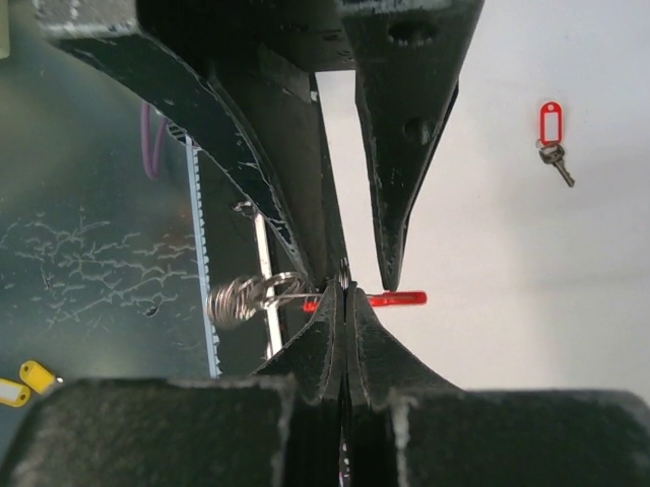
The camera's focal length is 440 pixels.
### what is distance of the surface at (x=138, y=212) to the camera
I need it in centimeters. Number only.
51.5

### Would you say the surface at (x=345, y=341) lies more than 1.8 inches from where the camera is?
yes

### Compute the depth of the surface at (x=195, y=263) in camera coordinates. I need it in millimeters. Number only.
492

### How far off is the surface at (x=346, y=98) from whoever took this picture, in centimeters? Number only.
51.4

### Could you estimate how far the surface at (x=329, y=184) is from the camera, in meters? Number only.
0.498

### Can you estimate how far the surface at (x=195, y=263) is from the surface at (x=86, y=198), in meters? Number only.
0.160

